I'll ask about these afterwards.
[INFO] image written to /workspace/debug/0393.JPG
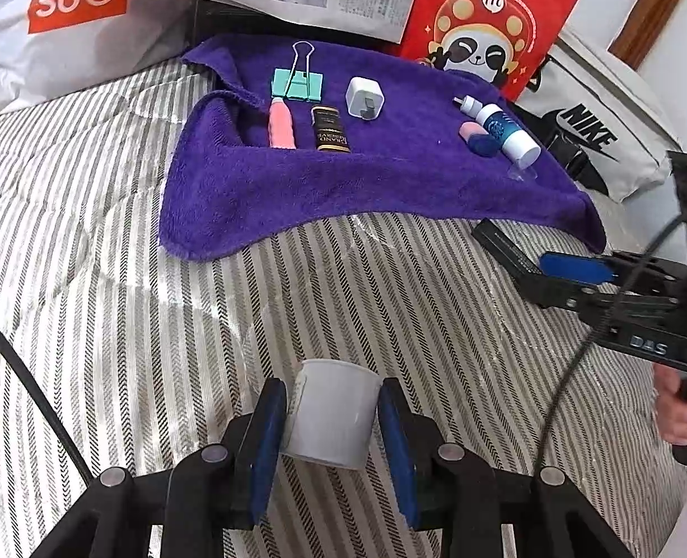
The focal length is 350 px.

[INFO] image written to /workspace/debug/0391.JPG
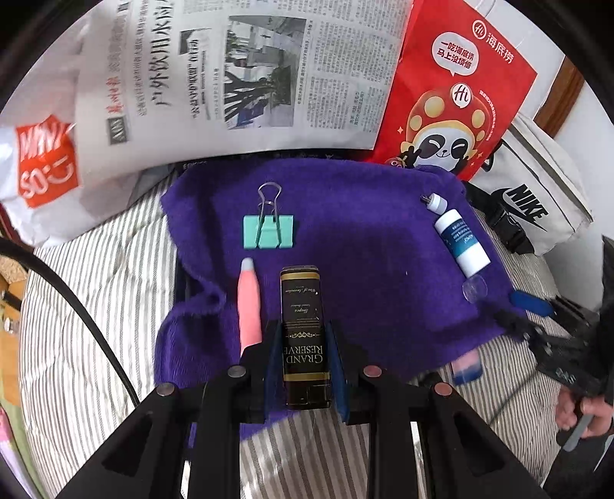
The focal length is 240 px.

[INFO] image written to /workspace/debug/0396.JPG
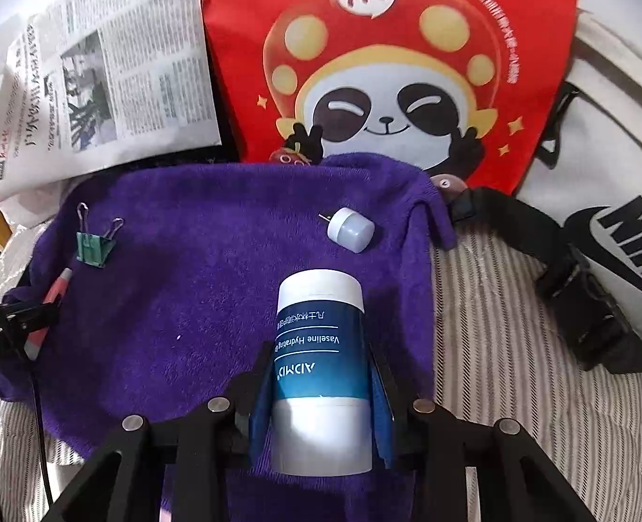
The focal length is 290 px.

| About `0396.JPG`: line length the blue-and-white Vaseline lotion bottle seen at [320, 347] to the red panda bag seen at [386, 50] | 159 mm. |
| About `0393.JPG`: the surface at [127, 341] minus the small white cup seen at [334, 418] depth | 29 mm. |
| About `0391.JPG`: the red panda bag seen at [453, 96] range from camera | 175 mm. |
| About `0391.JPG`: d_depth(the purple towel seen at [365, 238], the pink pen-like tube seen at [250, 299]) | 60 mm. |
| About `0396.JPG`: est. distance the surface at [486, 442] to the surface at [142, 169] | 292 mm. |
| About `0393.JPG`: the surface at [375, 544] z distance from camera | 107 mm. |
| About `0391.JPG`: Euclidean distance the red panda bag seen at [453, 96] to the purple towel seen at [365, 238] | 208 mm. |
